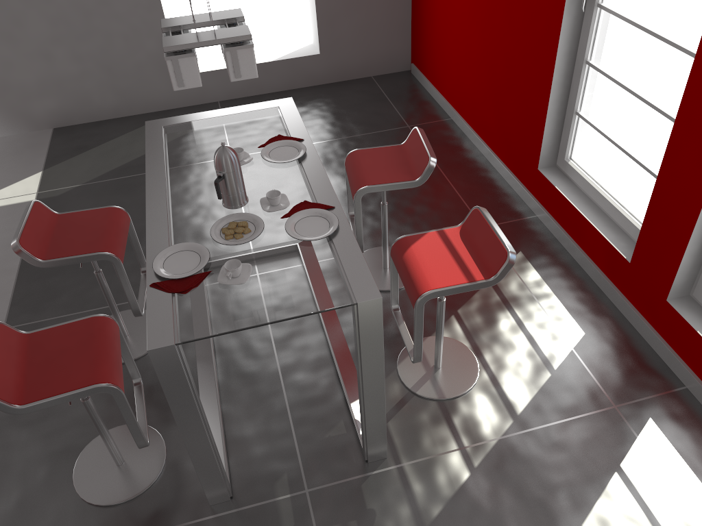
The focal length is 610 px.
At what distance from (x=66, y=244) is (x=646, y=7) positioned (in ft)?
9.73

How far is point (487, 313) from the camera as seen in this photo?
3.41 metres

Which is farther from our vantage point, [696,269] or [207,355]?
[207,355]

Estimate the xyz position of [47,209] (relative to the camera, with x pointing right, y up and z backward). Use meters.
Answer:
(-1.52, 0.27, -3.04)

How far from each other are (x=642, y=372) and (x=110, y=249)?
2.66 meters

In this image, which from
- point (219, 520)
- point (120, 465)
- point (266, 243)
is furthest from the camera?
point (120, 465)

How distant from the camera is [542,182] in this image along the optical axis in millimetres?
3936

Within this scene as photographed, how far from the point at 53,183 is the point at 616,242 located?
13.3ft

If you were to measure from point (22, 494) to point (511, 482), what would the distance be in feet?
7.08

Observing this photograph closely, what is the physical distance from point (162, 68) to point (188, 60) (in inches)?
144

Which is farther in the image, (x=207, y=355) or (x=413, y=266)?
(x=207, y=355)

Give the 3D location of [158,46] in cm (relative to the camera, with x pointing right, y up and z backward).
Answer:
(-167, 188, -527)

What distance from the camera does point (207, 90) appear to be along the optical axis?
221 inches

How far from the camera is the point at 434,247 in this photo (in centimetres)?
270

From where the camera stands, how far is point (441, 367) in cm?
311

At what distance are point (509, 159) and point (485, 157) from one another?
0.36 meters

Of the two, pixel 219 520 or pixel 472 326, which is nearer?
pixel 219 520

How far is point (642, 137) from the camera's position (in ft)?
10.2

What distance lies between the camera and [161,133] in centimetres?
313

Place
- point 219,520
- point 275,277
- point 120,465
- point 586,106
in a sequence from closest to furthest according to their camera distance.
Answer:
point 275,277 < point 219,520 < point 120,465 < point 586,106

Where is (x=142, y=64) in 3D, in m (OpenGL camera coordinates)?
(-1.83, 1.74, -5.33)

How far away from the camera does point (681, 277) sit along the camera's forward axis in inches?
114

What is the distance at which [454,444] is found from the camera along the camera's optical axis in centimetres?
278
